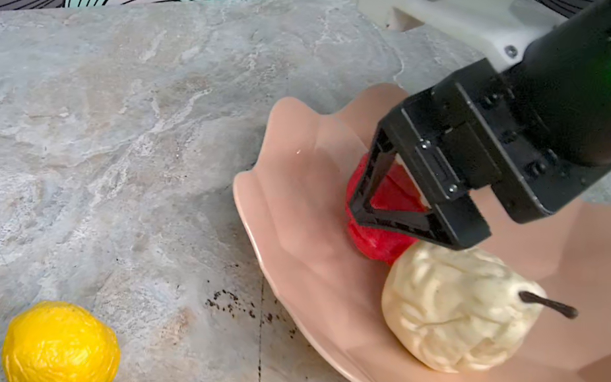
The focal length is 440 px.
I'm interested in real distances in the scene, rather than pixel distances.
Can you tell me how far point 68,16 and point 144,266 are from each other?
14.00 inches

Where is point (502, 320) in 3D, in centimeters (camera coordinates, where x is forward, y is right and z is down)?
(24.0, 8.4, 5.5)

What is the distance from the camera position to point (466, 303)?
0.247 meters

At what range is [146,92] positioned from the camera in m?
0.411

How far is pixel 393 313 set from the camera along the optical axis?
0.266 m

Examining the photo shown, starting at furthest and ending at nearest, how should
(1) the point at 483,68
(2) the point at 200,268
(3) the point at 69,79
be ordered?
(3) the point at 69,79 > (2) the point at 200,268 > (1) the point at 483,68

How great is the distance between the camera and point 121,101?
0.393 meters

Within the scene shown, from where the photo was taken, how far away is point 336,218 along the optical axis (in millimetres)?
340

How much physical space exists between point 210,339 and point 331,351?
85 mm

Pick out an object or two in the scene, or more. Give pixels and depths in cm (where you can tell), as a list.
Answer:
- yellow pear-shaped fruit (59, 369): 17.9 cm
- red apple (376, 243)
- beige bumpy ball (450, 315): 25.0 cm

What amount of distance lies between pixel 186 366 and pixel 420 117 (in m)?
0.172

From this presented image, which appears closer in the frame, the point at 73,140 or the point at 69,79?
the point at 73,140

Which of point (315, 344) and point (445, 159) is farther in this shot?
point (445, 159)

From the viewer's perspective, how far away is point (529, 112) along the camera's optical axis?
0.222 m

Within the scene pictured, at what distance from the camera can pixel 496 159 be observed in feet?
0.707

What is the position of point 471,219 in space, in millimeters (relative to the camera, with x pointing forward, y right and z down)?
(234, 70, 12)

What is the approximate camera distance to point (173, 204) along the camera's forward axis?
325 mm

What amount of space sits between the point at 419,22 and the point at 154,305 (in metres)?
0.210
